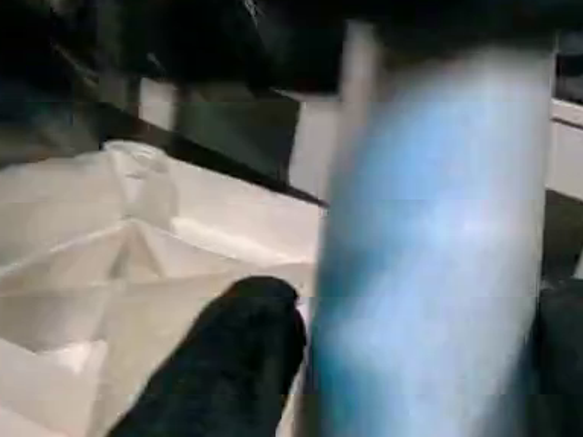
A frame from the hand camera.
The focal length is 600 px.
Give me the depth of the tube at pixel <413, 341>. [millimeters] 84mm.
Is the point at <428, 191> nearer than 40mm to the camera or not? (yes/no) No.
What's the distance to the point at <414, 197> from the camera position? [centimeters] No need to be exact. 9cm.
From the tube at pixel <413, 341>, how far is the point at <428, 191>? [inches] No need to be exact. 1in.
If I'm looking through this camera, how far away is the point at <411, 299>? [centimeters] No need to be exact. 9cm.
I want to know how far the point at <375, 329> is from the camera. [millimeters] 87mm.
